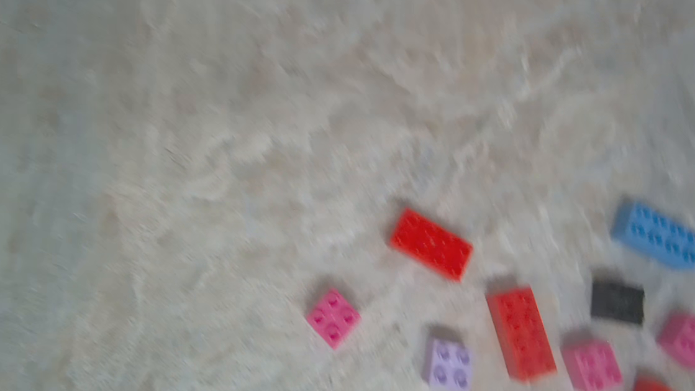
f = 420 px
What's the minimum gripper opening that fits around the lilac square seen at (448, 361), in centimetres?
3.5
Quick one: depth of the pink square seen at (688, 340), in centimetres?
33.4
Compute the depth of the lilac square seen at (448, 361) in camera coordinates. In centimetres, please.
31.8
